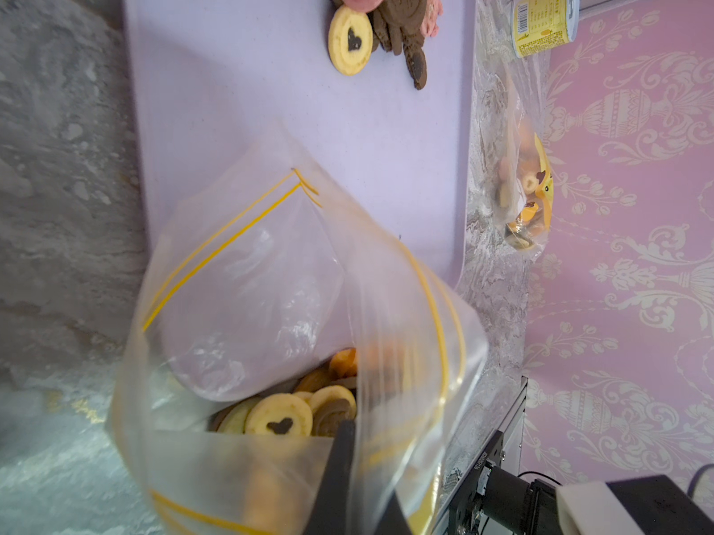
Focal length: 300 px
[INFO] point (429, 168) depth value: 26 centimetres
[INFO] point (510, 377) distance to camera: 56 centimetres
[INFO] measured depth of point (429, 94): 24 centimetres
